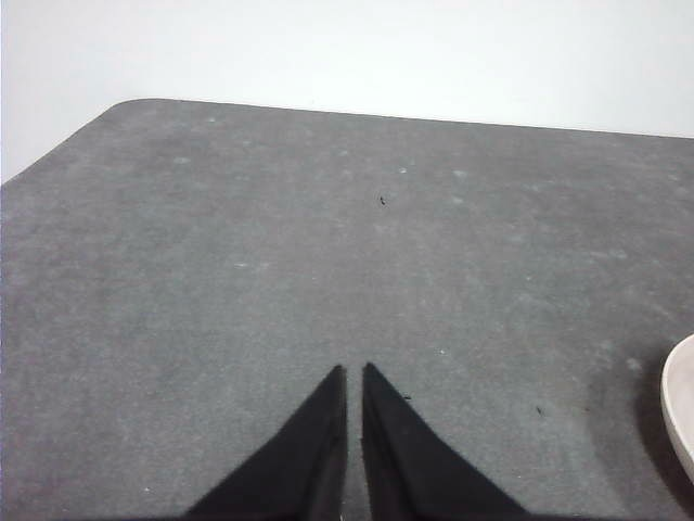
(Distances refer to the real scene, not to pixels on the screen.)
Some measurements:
- measured distance point <517, 42> to point <678, 446>: 57 centimetres
- point <616, 179> depth estimate: 58 centimetres
- proximity winner point <517, 42> vs point <678, 446>: point <678, 446>
